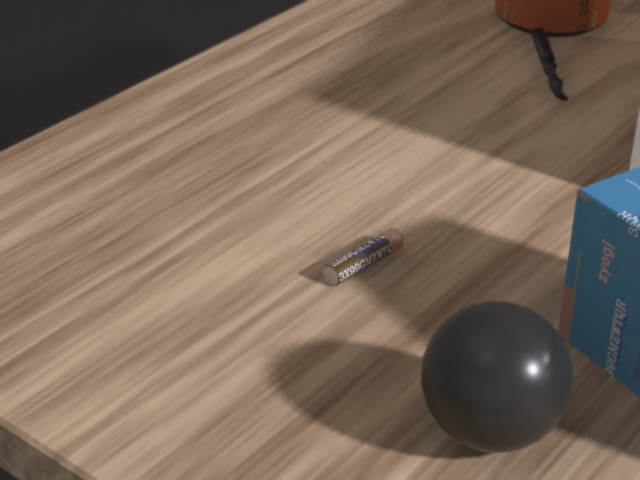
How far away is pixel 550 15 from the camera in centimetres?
77.1

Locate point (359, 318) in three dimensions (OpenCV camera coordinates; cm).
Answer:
(1.7, 3.4, 54.0)

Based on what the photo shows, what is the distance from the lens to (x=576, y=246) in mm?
501

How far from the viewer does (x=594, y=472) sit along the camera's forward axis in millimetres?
462

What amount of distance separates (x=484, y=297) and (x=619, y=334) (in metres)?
0.076

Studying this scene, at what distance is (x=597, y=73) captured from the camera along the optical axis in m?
0.740

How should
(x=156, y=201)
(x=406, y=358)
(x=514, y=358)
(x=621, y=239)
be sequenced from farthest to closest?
(x=156, y=201) → (x=406, y=358) → (x=621, y=239) → (x=514, y=358)

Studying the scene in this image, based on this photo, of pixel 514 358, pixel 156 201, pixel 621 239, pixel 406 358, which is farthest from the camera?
pixel 156 201

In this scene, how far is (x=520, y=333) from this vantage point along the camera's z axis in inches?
17.42

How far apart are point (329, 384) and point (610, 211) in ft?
0.432

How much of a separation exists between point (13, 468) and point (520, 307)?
21.2cm

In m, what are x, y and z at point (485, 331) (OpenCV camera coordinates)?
(0.059, 0.033, 0.443)

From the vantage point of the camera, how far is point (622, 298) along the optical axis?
48.6 centimetres

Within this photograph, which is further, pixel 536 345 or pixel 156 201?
pixel 156 201

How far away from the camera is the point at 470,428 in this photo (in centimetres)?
44.4

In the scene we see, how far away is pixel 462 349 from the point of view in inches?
17.44

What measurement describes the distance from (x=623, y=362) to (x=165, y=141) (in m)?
0.288

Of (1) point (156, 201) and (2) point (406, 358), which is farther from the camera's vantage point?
(1) point (156, 201)

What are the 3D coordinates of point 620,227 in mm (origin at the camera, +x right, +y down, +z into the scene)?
(115, -5, 474)

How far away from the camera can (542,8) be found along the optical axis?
77.0cm

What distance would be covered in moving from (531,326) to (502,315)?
0.44 inches

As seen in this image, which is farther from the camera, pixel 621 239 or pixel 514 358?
pixel 621 239

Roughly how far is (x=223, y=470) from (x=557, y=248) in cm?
21.0
